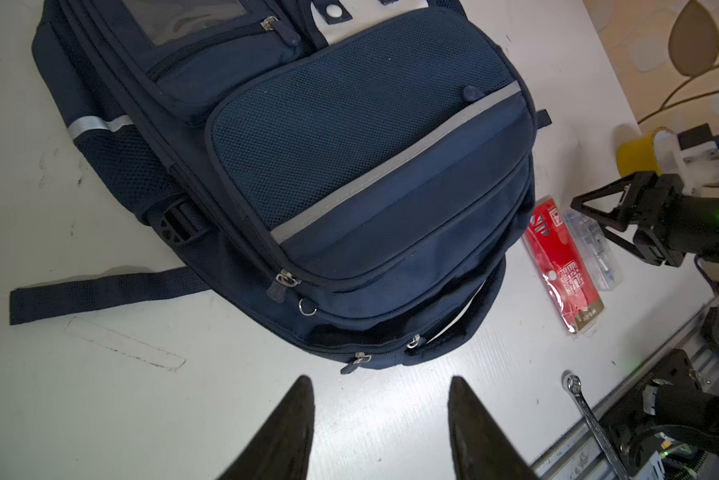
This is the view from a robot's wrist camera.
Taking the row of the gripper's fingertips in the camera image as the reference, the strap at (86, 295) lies above it.
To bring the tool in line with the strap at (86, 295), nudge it left.
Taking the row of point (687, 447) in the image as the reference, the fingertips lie above it.
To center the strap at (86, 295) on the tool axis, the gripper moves 24 centimeters to the left and 5 centimeters down.
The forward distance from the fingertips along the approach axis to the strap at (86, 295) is 11 centimeters.
